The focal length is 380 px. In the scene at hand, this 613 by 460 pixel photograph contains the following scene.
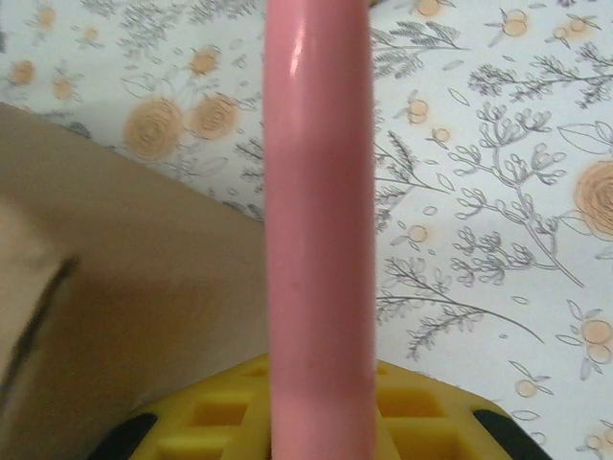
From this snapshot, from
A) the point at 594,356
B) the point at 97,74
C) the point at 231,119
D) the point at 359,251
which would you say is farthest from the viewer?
the point at 97,74

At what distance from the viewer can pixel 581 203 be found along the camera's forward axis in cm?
18.3

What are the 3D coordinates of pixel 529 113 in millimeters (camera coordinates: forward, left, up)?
(193, -115, 61)

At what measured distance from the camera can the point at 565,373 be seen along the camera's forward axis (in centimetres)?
17.6

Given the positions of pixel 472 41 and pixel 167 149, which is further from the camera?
pixel 167 149

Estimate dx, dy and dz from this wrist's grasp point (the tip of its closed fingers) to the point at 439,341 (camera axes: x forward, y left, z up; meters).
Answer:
(0.095, -0.064, -0.021)

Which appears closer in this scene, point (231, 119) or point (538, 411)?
point (538, 411)

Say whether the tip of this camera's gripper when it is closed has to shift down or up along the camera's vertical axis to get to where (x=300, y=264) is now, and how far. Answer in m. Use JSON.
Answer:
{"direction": "up", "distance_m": 0.032}

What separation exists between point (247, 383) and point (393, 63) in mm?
194

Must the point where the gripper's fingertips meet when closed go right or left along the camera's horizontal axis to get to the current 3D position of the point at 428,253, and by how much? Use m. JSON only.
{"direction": "right", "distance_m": 0.061}

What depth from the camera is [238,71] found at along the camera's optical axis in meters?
0.23

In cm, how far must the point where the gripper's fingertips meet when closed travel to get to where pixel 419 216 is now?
12.6

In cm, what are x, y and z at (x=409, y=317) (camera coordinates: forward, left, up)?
(19.2, -5.2, -4.5)

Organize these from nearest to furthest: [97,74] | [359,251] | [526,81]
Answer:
[359,251] → [526,81] → [97,74]

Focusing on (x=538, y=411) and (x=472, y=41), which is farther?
(x=472, y=41)

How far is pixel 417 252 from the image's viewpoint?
0.20m

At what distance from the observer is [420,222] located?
19.7cm

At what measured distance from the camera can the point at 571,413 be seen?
0.568 ft

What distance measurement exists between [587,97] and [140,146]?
10.00 inches

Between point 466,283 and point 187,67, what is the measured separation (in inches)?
8.27

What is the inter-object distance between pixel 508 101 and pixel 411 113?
0.05 m

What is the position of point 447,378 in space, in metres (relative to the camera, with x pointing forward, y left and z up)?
(0.185, -0.069, -0.074)

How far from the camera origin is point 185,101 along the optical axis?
234mm

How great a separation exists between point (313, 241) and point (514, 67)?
0.21 m

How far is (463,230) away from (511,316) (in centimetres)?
4.8

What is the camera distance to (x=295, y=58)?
44 millimetres

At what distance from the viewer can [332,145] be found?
1.73 inches
